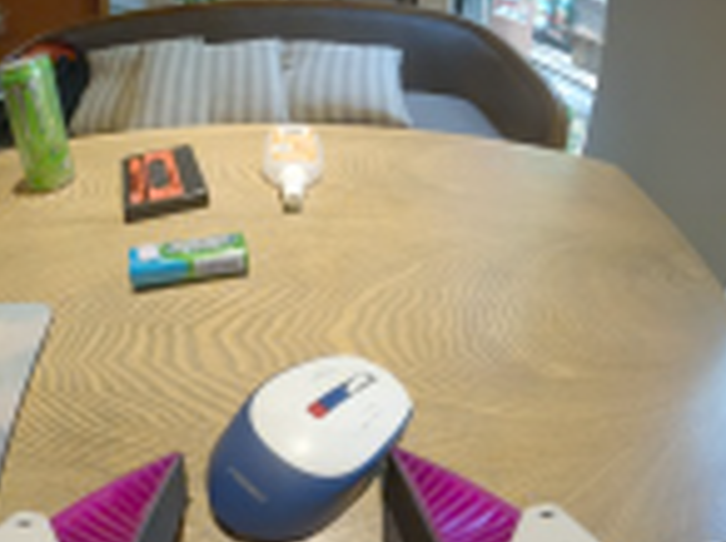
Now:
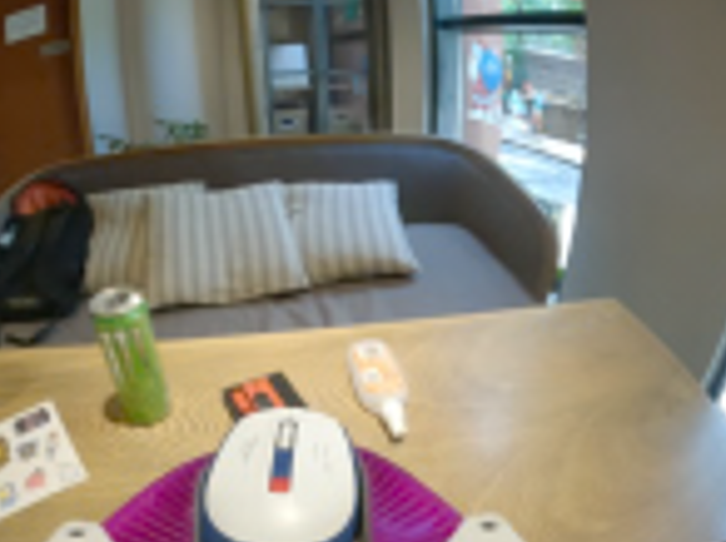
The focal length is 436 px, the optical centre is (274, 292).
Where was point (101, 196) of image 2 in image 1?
[101, 52]
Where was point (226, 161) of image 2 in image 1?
[226, 19]
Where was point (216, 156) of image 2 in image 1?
[217, 15]
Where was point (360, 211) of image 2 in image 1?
[357, 69]
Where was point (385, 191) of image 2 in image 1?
[387, 56]
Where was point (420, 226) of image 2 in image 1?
[421, 94]
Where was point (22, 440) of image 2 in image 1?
out of view
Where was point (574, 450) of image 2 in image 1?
[532, 267]
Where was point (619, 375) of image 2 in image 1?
[607, 219]
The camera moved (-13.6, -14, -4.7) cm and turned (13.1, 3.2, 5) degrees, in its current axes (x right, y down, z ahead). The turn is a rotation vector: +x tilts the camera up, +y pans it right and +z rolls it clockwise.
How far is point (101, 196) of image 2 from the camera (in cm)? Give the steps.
Match in image 1: (101, 52)
Lens distortion: too large to triangulate
Estimated depth: about 144.4 cm
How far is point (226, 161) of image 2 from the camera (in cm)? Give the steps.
Match in image 1: (226, 19)
Lens distortion: too large to triangulate
Estimated depth: about 144.6 cm
